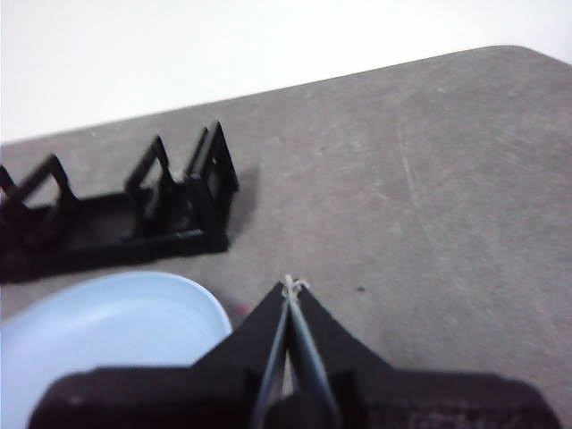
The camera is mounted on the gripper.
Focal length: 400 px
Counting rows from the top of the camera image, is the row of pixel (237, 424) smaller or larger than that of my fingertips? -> The row number is larger for pixel (237, 424).
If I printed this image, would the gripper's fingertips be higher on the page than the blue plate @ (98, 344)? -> Yes.
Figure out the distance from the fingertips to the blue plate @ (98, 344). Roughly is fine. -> The fingertips are 9 in from the blue plate @ (98, 344).
